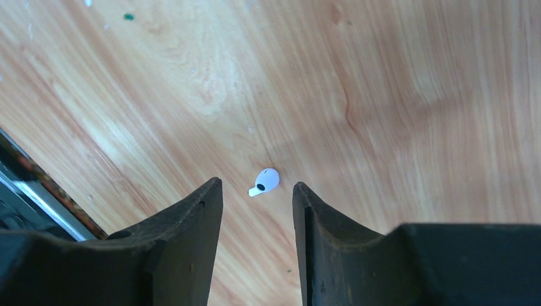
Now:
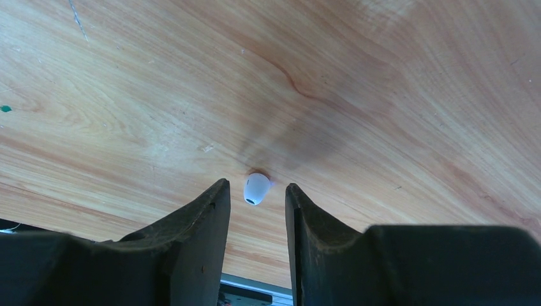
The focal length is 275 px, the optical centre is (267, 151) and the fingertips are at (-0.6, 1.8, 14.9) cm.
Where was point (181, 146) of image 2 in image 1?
[234, 118]
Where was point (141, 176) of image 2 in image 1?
[176, 128]
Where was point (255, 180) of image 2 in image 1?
[268, 173]
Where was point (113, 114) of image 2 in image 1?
[209, 66]
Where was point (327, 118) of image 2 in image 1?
[351, 147]
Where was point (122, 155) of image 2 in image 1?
[180, 102]
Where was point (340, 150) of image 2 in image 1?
[343, 176]
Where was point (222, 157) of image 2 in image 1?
[258, 142]
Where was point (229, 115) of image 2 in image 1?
[290, 111]
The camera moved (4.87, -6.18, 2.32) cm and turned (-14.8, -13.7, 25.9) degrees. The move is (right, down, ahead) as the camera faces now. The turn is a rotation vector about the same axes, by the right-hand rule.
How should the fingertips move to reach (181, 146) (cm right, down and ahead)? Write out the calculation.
In image 1: (234, 118)
Lens distortion: small
Corrected for the turn = (234, 118) rotated by (14.8, 13.7, -25.9) degrees = (270, 49)
Parallax in y = 49 − 146 = -97 px
Pixels from centre = 49 − 151 = -102 px
Depth = (focal length × move down − pixels from centre × move ahead) ÷ parallax = (275 × (-6.18) − (-102) × 2.32) ÷ (-97) = (-1699.5 − (-236.64)) ÷ (-97) = -1462.86 ÷ (-97) = 15.1 cm
Right of the camera = (x − centre x) × depth ÷ focal length = (181 − 267) × 15.1 ÷ 275 = -4.7 cm
Down from the camera = (y − centre y) × depth ÷ focal length = (146 − 151) × 15.1 ÷ 275 = -0.3 cm
From the fingertips = (right, down, depth) − fingertips = (-4.7, -0.3, 15.1) − (-0.6, 1.8, 14.9) = (-4.1, -2.1, 0.2) cm
Between the fingers? no
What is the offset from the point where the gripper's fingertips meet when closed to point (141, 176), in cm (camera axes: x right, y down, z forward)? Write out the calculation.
In image 1: (176, 128)
Lens distortion: small
Corrected for the turn = (176, 128) rotated by (14.8, 13.7, -25.9) degrees = (224, 87)
Parallax in y = 87 − 176 = -89 px
Pixels from centre = 87 − 151 = -64 px
Depth = (focal length × move down − pixels from centre × move ahead) ÷ parallax = (275 × (-6.18) − (-64) × 2.32) ÷ (-89) = (-1699.5 − (-148.48)) ÷ (-89) = -1551.02 ÷ (-89) = 17.4 cm
Right of the camera = (x − centre x) × depth ÷ focal length = (141 − 267) × 17.4 ÷ 275 = -8.0 cm
Down from the camera = (y − centre y) × depth ÷ focal length = (176 − 151) × 17.4 ÷ 275 = 1.6 cm
From the fingertips = (right, down, depth) − fingertips = (-8.0, 1.6, 17.4) − (-0.6, 1.8, 14.9) = (-7.4, -0.2, 2.5) cm
Between the fingers? no
